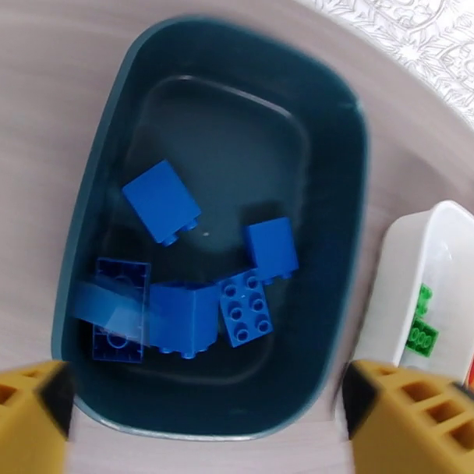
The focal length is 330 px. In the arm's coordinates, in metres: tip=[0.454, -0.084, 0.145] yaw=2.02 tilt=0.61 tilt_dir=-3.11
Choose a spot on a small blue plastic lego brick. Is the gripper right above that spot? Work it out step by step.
Small blue plastic lego brick: at (157, 195)
Spot straight below the gripper: (151, 325)
Error right in the picture ≈ 0.003 m
Error up in the picture ≈ 0.075 m
Picture right, in the arm's axes = (cos(yaw), sin(yaw)) = (cos(2.02), sin(2.02)) = (-0.434, 0.901)
Picture up, in the arm's axes = (-sin(yaw), cos(yaw)) = (-0.901, -0.434)
Move = error right * picture right + error up * picture up = 0.003 * (-0.434, 0.901) + 0.075 * (-0.901, -0.434) = (-0.069, -0.030) m
Goal = tip + move = (0.454, -0.084) + (-0.069, -0.030) = (0.385, -0.114) m
Distance to move = sqrt((-0.069)^2 + (-0.030)^2) = 0.075 m
Lined up (within 0.02 m)? 0.075 >= 0.02, so no
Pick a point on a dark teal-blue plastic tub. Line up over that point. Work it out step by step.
Dark teal-blue plastic tub: at (259, 129)
Spot straight below the gripper: (151, 325)
Error right in the picture ≈ 0.083 m
Error up in the picture ≈ 0.135 m
Picture right, in the arm's axes = (cos(yaw), sin(yaw)) = (cos(2.02), sin(2.02)) = (-0.434, 0.901)
Picture up, in the arm's axes = (-sin(yaw), cos(yaw)) = (-0.901, -0.434)
Move = error right * picture right + error up * picture up = 0.083 * (-0.434, 0.901) + 0.135 * (-0.901, -0.434) = (-0.158, 0.016) m
Goal = tip + move = (0.454, -0.084) + (-0.158, 0.016) = (0.296, -0.068) m
Distance to move = sqrt((-0.158)^2 + 0.016^2) = 0.159 m
Lined up already (within 0.02 m)? 0.159 >= 0.02, so no
